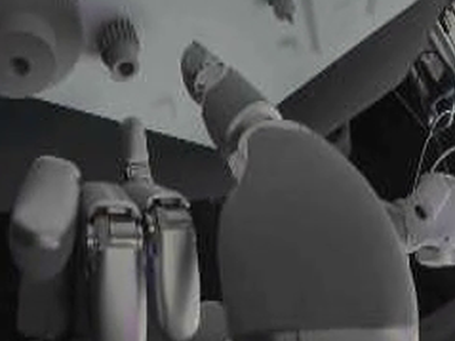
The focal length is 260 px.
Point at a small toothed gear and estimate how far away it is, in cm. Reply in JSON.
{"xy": [120, 44], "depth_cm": 11.8}
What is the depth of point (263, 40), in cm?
19.2
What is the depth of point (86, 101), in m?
0.161
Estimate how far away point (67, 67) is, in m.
0.114
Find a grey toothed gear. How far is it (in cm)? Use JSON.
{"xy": [16, 29], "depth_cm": 7.7}
